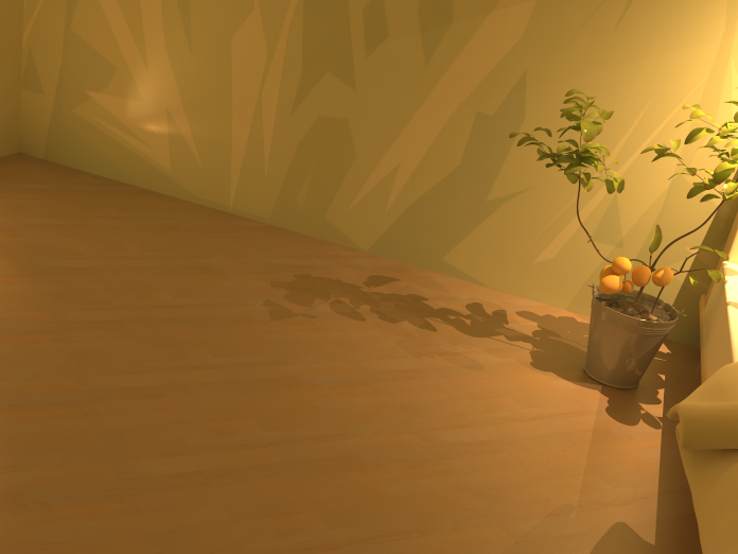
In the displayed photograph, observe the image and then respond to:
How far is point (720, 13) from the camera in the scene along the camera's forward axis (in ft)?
10.0

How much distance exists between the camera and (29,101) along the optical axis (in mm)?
3918

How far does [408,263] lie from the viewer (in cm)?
362

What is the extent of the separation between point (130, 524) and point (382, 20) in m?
2.13

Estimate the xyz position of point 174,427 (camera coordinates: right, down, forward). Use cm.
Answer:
(-47, 36, 225)

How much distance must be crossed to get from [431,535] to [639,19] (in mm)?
1913

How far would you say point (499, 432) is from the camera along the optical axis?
254 centimetres

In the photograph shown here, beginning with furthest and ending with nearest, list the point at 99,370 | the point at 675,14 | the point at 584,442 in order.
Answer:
the point at 675,14
the point at 584,442
the point at 99,370

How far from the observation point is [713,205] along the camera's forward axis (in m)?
3.24

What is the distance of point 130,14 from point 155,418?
2.00 metres

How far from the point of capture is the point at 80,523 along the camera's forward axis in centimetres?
185

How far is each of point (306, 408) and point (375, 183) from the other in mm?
1324

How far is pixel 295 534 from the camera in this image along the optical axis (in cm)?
196

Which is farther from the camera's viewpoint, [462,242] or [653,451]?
[462,242]

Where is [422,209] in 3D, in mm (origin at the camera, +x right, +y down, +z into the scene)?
(198, -250, 3545)

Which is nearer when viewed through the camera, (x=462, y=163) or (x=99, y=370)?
(x=99, y=370)

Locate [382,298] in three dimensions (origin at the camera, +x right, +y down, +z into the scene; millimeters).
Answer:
(45, 76, 3257)

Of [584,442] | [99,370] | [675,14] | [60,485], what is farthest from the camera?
[675,14]

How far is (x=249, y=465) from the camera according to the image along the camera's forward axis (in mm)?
2160

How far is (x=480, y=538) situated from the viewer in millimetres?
2077

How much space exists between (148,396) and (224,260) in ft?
3.34

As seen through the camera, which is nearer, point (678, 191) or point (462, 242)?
point (678, 191)

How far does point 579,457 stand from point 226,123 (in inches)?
76.6
